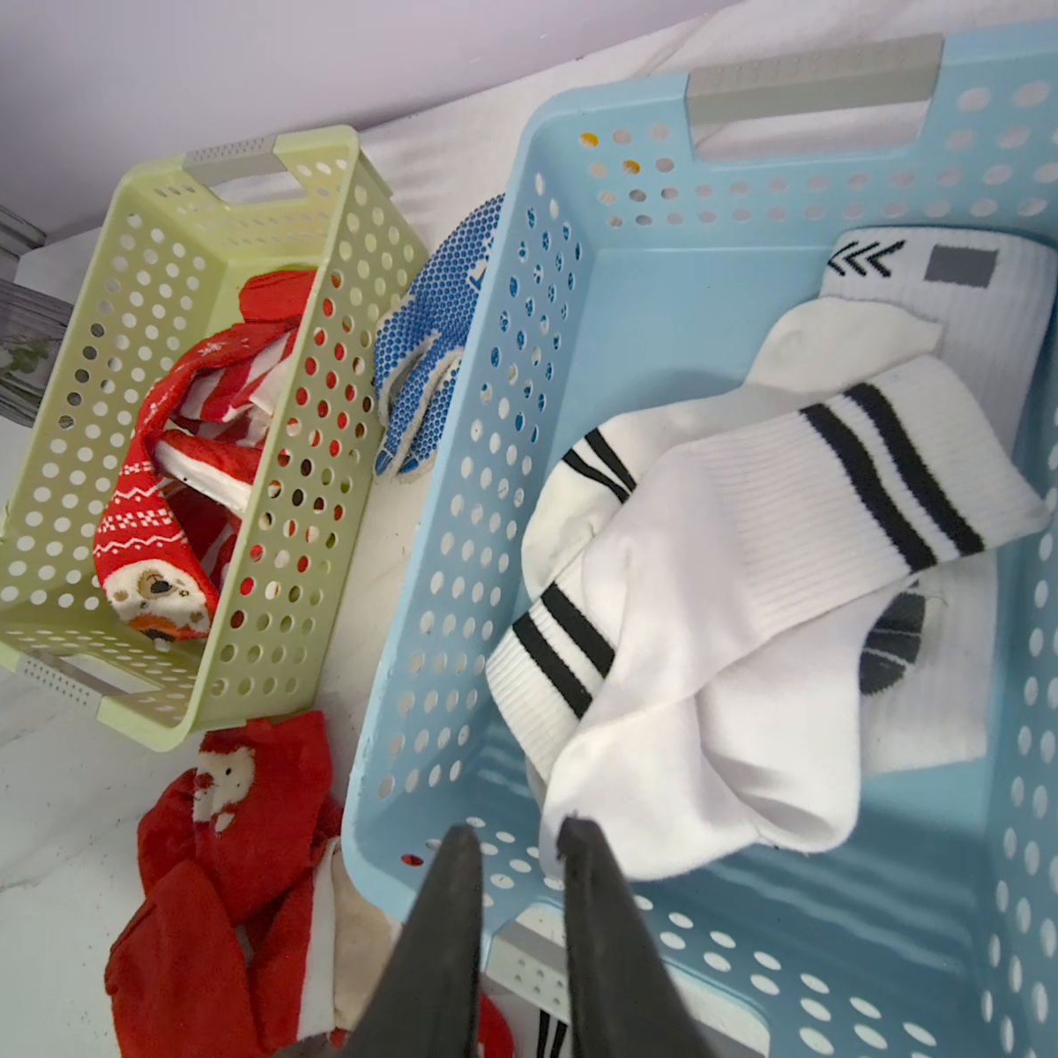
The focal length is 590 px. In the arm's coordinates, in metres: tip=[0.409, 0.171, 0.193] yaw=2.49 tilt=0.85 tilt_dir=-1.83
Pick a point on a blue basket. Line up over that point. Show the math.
Blue basket: pixel (963, 935)
Where the gripper would land: (656, 788)
Offset right in the image ~ 0.086 m
Offset up in the image ~ -0.045 m
Image right, in the arm's axes = (cos(yaw), sin(yaw)) = (cos(2.49), sin(2.49)) = (-0.795, 0.606)
Image up, in the arm's axes = (-sin(yaw), cos(yaw)) = (-0.606, -0.795)
Move = offset right * image right + offset up * image up = 0.086 * (-0.795, 0.606) + (-0.045) * (-0.606, -0.795) = (-0.041, 0.088) m
Goal = tip + move = (0.409, 0.171) + (-0.041, 0.088) = (0.368, 0.259) m
Length of the move = sqrt((-0.041)**2 + 0.088**2) = 0.097 m
Lined up before the move (within 0.02 m)? 0.097 >= 0.02, so no
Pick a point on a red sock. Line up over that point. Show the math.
Red sock: pixel (175, 979)
Where the gripper would land: (656, 788)
Offset right in the image ~ -0.234 m
Offset up in the image ~ -0.089 m
Image right, in the arm's axes = (cos(yaw), sin(yaw)) = (cos(2.49), sin(2.49)) = (-0.795, 0.606)
Image up, in the arm's axes = (-sin(yaw), cos(yaw)) = (-0.606, -0.795)
Move = offset right * image right + offset up * image up = -0.234 * (-0.795, 0.606) + (-0.089) * (-0.606, -0.795) = (0.240, -0.071) m
Goal = tip + move = (0.409, 0.171) + (0.240, -0.071) = (0.649, 0.100) m
Length of the move = sqrt(0.240**2 + (-0.071)**2) = 0.250 m
Lined up before the move (within 0.02 m)? 0.250 >= 0.02, so no
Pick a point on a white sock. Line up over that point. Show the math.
White sock: pixel (786, 516)
Where the gripper would land: (656, 788)
Offset right in the image ~ 0.048 m
Offset up in the image ~ 0.082 m
Image right, in the arm's axes = (cos(yaw), sin(yaw)) = (cos(2.49), sin(2.49)) = (-0.795, 0.606)
Image up, in the arm's axes = (-sin(yaw), cos(yaw)) = (-0.606, -0.795)
Move = offset right * image right + offset up * image up = 0.048 * (-0.795, 0.606) + 0.082 * (-0.606, -0.795) = (-0.088, -0.036) m
Goal = tip + move = (0.409, 0.171) + (-0.088, -0.036) = (0.321, 0.135) m
Length of the move = sqrt((-0.088)**2 + (-0.036)**2) = 0.095 m
Lined up before the move (within 0.02 m)? 0.095 >= 0.02, so no
